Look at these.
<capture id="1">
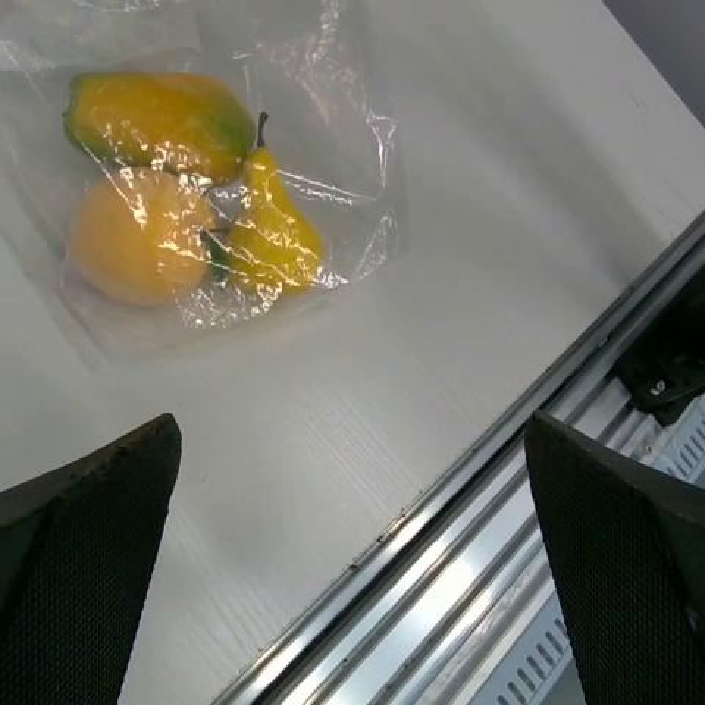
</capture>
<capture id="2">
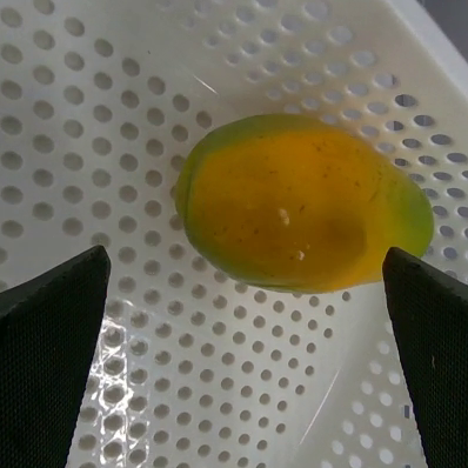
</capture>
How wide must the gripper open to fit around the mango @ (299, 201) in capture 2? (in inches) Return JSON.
{"value_in": 2.4}

